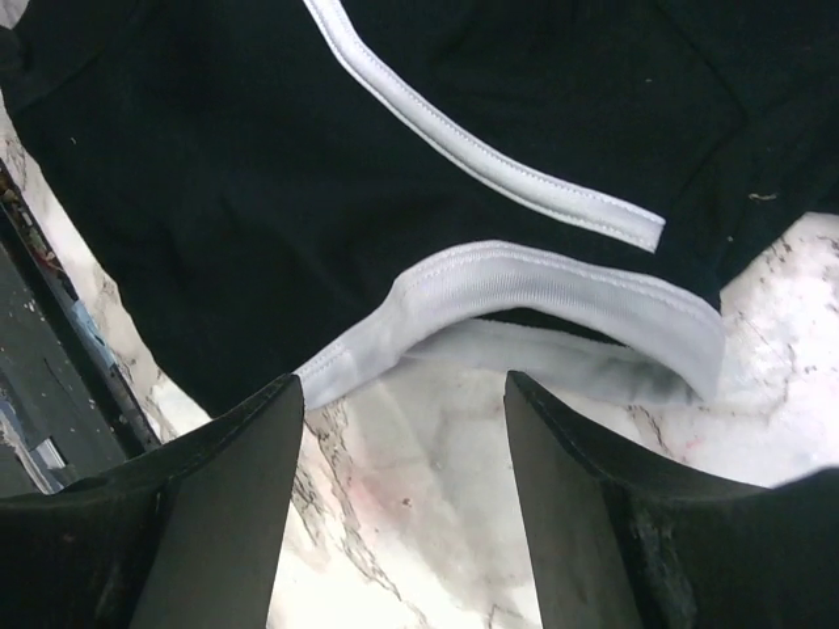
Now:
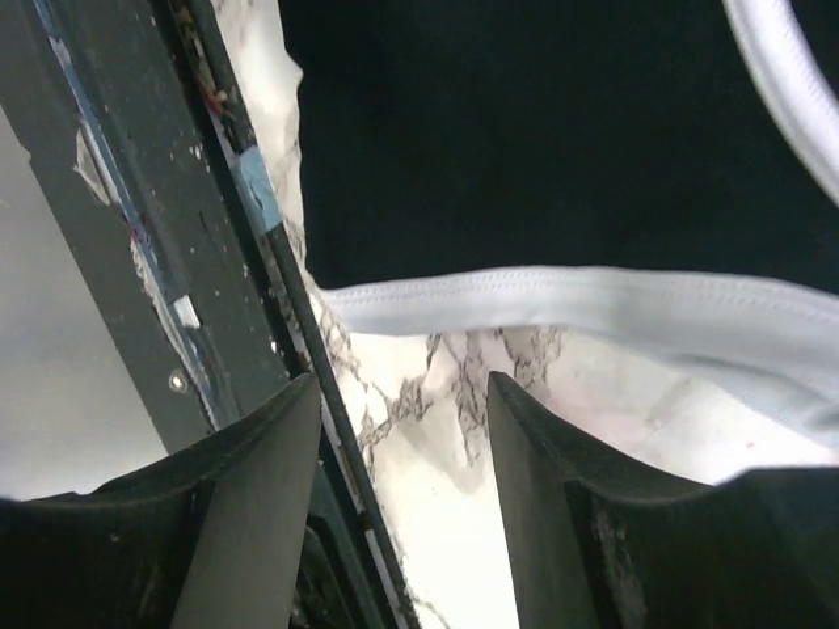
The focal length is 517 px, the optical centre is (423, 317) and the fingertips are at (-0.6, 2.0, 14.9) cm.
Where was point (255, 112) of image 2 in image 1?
[68, 265]
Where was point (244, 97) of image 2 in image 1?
[57, 255]
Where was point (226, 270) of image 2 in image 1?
[76, 407]
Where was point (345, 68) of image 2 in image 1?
[114, 221]
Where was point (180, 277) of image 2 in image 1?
[38, 422]
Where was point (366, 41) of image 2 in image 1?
[123, 198]
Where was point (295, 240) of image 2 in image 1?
[123, 367]
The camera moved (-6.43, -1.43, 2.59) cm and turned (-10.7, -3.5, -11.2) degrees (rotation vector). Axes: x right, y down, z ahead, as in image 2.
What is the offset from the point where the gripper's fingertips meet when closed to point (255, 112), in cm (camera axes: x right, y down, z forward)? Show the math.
In image 1: (68, 265)
Lens distortion: small
Without the rotation = (68, 265) rotated by (10.7, 3.5, 11.2) degrees = (123, 102)
Shift in x = 123 - 255 = -132 px
Pixels from centre = 123 - 423 = -300 px
Depth = (focal length * move right - pixels from centre * move ahead) / shift = (517 * (-6.43) - (-300) * 2.59) / (-132) = (-3324.31 - (-777)) / (-132) = -2547.31 / (-132) = 19.3 cm
Right of the camera = (x - centre x) * depth / focal length = (255 - 423) * 19.3 / 517 = -6.3 cm
Down from the camera = (y - centre y) * depth / focal length = (112 - 317) * 19.3 / 517 = -7.7 cm
From the fingertips = (right, down, depth) - fingertips = (-6.3, -7.7, 19.3) - (-0.6, 2.0, 14.9) = (-5.7, -9.7, 4.4) cm
Between the fingers? no
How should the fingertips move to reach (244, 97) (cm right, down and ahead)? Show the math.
In image 1: (57, 255)
Lens distortion: small
Without the rotation = (57, 255) rotated by (10.7, 3.5, 11.2) degrees = (113, 90)
Shift in x = 113 - 244 = -131 px
Pixels from centre = 113 - 423 = -310 px
Depth = (focal length * move right - pixels from centre * move ahead) / shift = (517 * (-6.43) - (-310) * 2.59) / (-131) = (-3324.31 - (-802.9)) / (-131) = -2521.41 / (-131) = 19.2 cm
Right of the camera = (x - centre x) * depth / focal length = (244 - 423) * 19.2 / 517 = -6.6 cm
Down from the camera = (y - centre y) * depth / focal length = (97 - 317) * 19.2 / 517 = -8.2 cm
From the fingertips = (right, down, depth) - fingertips = (-6.6, -8.2, 19.2) - (-0.6, 2.0, 14.9) = (-6.0, -10.2, 4.3) cm
Between the fingers? no
